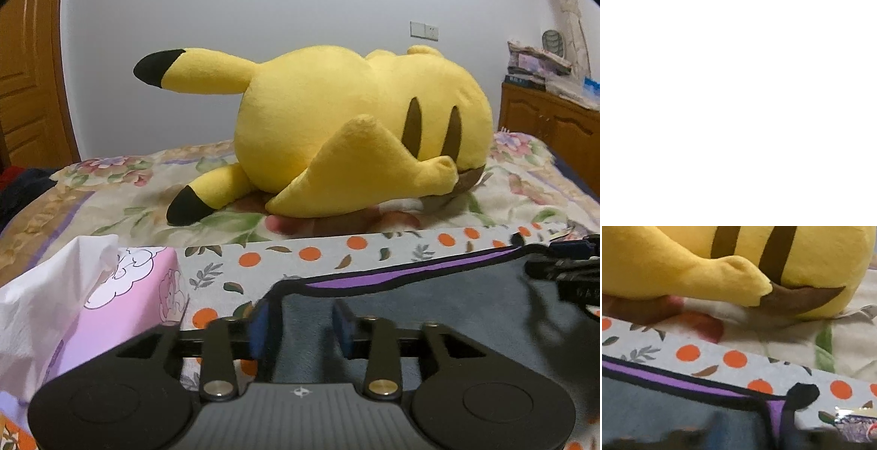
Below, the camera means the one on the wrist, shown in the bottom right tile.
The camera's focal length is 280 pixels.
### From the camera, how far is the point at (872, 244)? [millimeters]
~283 millimeters

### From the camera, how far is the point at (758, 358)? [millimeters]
~250 millimeters

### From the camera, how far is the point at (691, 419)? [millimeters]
~162 millimeters

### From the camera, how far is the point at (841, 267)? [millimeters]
~278 millimeters

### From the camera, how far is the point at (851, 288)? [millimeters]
~306 millimeters

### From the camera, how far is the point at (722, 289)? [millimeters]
~268 millimeters

